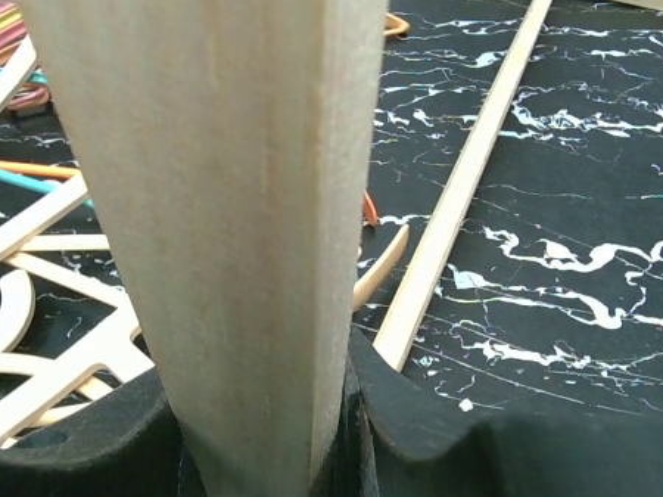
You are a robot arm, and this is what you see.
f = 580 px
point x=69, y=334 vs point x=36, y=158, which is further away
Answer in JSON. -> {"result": "point x=36, y=158"}
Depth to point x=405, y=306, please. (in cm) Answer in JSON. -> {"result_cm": 31.1}
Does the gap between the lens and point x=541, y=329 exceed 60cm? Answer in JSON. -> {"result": false}
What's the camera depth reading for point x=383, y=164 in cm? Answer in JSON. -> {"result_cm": 40.8}
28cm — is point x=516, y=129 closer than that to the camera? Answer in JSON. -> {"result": false}
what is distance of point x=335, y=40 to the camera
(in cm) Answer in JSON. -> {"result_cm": 4.8}
